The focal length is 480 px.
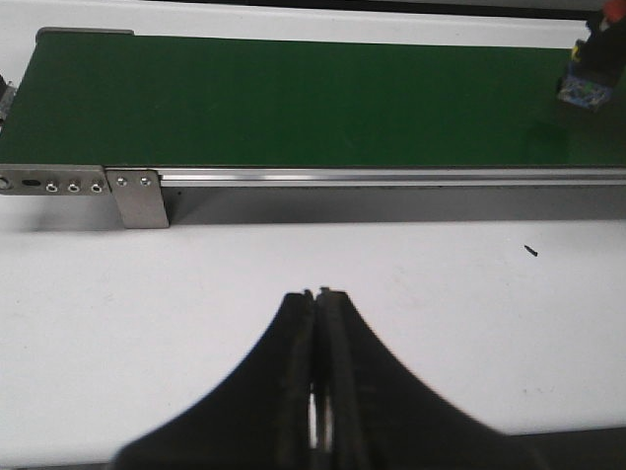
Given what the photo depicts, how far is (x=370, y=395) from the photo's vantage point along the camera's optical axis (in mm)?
76

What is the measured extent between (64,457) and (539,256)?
1.226 feet

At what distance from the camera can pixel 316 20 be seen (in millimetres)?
572

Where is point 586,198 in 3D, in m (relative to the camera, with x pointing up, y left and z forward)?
(0.034, -0.254, 0.452)

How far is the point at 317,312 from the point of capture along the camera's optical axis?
11.6 centimetres

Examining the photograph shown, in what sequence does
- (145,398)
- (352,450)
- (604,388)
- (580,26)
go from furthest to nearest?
(580,26), (604,388), (145,398), (352,450)

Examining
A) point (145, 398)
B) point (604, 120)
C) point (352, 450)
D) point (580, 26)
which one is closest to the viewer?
point (352, 450)

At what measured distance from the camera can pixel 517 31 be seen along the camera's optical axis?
59.8 cm

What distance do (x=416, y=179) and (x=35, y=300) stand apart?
0.286m

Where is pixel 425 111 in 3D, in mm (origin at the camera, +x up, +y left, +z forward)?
(101, -92, 392)

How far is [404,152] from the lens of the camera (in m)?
0.363

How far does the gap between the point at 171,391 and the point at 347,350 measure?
261 millimetres

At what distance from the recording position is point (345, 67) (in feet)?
1.358

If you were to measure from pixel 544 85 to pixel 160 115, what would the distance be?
328mm

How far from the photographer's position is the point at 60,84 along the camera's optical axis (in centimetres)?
37.1

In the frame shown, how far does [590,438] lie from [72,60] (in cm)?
47.2

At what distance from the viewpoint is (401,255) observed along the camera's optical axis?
1.301 feet

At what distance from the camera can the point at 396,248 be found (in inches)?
15.73

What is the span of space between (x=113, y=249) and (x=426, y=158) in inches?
9.74

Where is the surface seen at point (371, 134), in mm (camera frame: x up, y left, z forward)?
(77, -45, 370)

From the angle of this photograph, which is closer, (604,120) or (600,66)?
(600,66)

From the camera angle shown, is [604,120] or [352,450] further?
[604,120]

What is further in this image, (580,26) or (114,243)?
(580,26)
